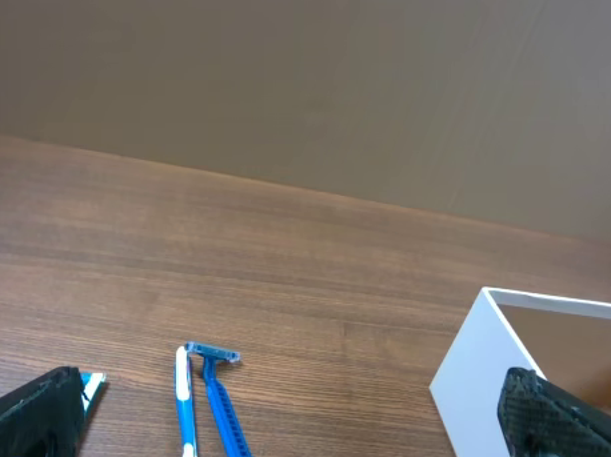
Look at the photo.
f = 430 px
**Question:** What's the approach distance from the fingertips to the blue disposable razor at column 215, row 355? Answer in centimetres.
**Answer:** 16.9 cm

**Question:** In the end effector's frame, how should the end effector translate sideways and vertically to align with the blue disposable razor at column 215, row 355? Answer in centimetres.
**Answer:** 5.6 cm to the left / 14.0 cm down

